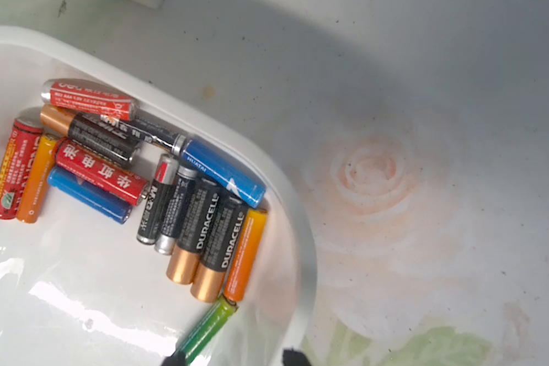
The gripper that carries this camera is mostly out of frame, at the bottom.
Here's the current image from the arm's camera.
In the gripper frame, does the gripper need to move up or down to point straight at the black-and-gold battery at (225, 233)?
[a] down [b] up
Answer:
[a] down
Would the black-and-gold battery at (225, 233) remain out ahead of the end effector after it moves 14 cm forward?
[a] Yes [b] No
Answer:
[b] No
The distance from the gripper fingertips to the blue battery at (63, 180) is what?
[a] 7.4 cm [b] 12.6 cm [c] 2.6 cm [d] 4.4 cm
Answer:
[b] 12.6 cm
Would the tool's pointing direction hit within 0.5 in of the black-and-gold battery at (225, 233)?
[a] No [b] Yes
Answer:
[a] No
